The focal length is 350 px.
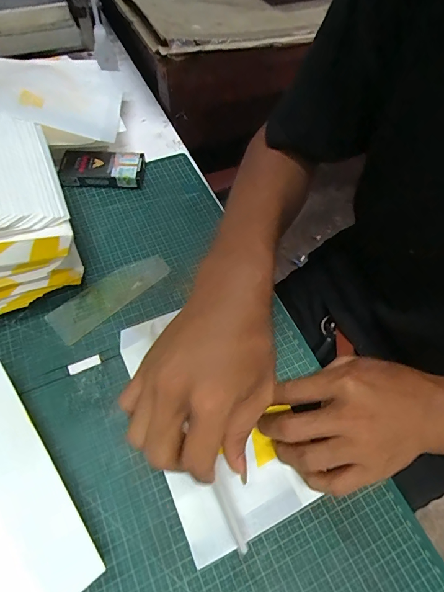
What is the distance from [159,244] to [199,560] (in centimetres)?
28.3

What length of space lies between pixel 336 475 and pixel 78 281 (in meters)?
0.274

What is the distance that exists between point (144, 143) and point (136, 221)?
0.138 metres

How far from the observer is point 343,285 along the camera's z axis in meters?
0.428

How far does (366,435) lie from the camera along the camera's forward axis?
0.241 meters

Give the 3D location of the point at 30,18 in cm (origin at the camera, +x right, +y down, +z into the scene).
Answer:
(-28.3, -40.8, 51.2)

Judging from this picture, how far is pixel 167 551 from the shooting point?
9.60 inches

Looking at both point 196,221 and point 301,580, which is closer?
point 301,580

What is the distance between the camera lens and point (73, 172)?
416mm

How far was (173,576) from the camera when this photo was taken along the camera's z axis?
23.7cm

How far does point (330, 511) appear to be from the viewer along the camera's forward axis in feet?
0.854

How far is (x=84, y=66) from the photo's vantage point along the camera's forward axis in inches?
19.72

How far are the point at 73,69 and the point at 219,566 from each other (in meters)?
0.610

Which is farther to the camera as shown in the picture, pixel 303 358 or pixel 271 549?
pixel 303 358

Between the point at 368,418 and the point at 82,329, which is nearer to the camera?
the point at 368,418

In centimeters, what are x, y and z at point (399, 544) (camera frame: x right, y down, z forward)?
(12.9, 18.0, 25.2)

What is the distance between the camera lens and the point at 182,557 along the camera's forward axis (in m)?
0.242

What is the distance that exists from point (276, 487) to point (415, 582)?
109 mm

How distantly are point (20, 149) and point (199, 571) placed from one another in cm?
43.8

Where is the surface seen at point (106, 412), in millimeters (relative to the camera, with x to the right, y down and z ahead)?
(-97, 97, 291)

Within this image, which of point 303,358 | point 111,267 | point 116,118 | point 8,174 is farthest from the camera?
point 116,118

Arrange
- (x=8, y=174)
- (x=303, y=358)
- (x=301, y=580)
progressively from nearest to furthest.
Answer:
(x=301, y=580) → (x=303, y=358) → (x=8, y=174)

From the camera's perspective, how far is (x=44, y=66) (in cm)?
48.6
